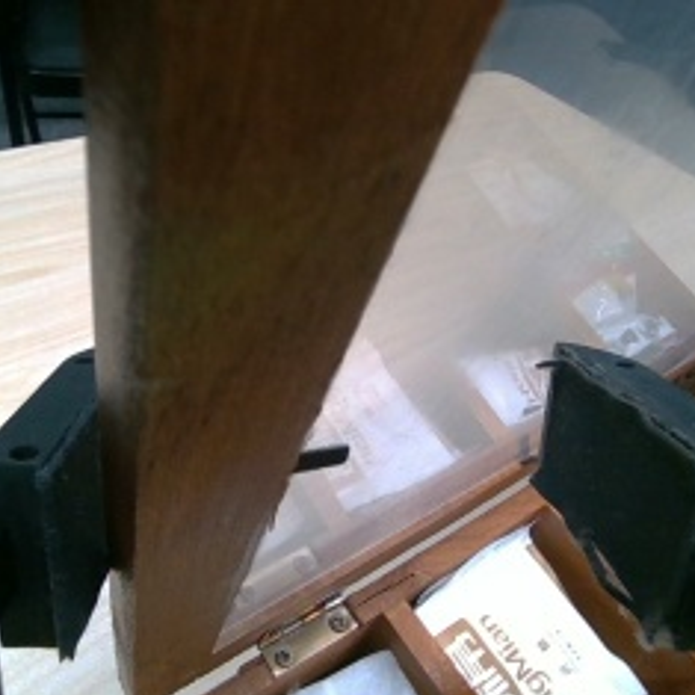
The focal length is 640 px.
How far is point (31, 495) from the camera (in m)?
0.07
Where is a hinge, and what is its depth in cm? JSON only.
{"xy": [291, 643], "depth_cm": 15.2}
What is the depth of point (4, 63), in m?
0.95
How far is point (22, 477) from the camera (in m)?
0.07
